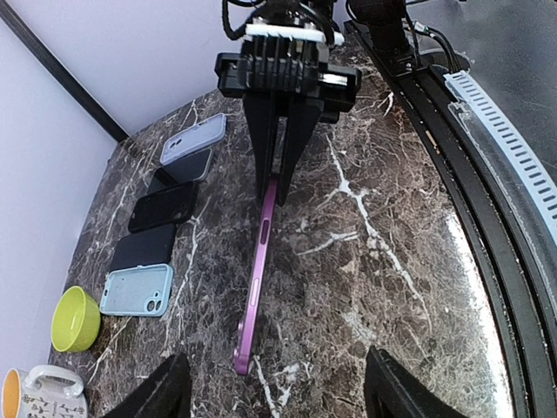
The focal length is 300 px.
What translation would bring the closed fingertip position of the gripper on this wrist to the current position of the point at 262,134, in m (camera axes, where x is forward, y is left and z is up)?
(0.101, 0.008, 0.104)

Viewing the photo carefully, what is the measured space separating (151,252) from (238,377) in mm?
239

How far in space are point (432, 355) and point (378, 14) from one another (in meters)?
0.46

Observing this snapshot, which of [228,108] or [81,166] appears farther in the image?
[81,166]

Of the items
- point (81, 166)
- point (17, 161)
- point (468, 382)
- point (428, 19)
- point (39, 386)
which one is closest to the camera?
point (468, 382)

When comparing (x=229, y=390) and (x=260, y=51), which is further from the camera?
(x=229, y=390)

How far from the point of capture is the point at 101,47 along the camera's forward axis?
2.049 feet

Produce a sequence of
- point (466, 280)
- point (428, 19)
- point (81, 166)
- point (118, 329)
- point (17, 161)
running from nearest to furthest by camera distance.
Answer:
point (466, 280)
point (118, 329)
point (428, 19)
point (17, 161)
point (81, 166)

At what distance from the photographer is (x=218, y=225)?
40.9cm

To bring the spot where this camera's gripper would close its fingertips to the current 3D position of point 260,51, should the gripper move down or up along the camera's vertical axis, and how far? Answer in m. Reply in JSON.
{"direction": "up", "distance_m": 0.123}

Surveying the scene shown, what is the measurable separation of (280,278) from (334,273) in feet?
0.20

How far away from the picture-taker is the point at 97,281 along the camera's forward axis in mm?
470

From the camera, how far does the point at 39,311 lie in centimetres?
47.3

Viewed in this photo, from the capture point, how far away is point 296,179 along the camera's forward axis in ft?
1.28

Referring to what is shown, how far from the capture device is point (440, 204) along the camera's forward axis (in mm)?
281

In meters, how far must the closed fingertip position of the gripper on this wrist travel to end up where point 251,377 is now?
0.21

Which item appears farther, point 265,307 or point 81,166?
point 81,166

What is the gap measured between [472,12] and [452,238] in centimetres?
53.9

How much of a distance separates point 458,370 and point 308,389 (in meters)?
0.14

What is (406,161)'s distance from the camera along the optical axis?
32.9cm

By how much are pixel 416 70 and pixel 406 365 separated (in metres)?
0.41

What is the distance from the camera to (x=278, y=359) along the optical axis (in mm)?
270

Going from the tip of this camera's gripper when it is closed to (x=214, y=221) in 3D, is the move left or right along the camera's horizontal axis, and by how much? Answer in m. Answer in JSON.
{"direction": "left", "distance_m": 0.082}

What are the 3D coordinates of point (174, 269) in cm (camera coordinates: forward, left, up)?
(39.8, 13.6, -8.3)

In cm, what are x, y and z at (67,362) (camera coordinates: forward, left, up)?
(39.3, 35.9, -26.9)

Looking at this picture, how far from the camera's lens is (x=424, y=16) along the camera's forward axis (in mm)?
488

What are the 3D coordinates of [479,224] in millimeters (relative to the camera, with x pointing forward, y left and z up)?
(251, -209, -14)
